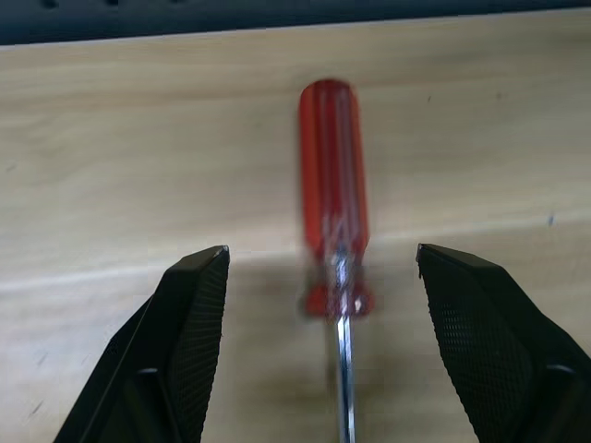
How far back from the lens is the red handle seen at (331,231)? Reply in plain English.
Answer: Its depth is about 134 mm.
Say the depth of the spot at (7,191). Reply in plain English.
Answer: Close to 146 mm.
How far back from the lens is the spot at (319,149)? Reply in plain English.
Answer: Depth: 142 mm.
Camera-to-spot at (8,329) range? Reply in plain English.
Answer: Somewhere near 133 mm.
